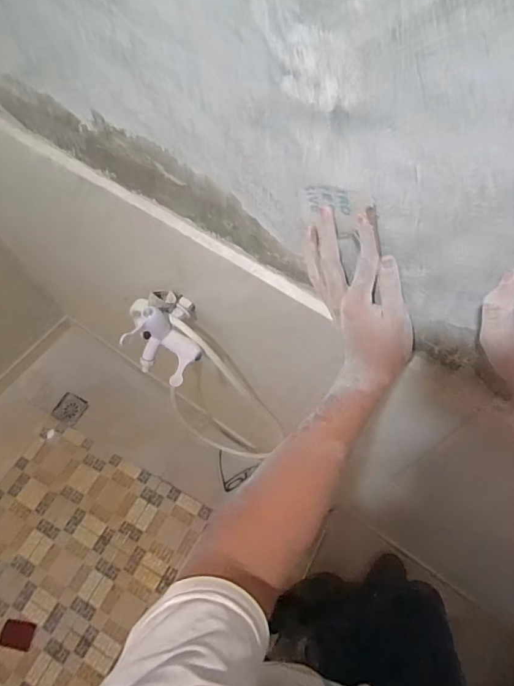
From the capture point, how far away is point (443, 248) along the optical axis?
0.38 meters

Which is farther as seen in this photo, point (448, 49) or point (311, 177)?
point (311, 177)

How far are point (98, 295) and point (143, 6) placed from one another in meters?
1.50

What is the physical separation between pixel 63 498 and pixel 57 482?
0.268 ft

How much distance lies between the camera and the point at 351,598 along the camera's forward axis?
1299 millimetres

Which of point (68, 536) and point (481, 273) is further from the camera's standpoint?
point (68, 536)

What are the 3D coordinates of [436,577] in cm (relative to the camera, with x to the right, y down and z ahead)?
(50.4, 65.7, 125.2)

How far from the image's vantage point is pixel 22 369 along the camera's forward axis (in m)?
1.80

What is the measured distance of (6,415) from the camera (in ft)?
5.75

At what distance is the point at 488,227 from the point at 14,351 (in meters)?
1.85

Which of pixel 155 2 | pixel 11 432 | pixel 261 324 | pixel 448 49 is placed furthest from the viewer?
pixel 11 432

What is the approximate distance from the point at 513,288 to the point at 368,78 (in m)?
0.18

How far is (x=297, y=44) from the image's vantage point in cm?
32.0

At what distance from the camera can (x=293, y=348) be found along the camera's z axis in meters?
0.98

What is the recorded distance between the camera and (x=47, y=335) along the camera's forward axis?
5.963 feet

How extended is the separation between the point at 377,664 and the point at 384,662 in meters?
0.02

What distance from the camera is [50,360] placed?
1811 mm

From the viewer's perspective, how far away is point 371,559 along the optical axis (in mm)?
1406

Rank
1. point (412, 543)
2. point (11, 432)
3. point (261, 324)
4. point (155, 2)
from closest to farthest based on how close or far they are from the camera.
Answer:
point (155, 2), point (261, 324), point (412, 543), point (11, 432)

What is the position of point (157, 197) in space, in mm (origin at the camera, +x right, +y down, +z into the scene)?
(-138, -202, 624)

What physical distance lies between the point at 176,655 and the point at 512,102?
1.275ft

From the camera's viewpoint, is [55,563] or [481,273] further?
[55,563]

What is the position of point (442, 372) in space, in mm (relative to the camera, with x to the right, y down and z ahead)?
(214, 34, 515)
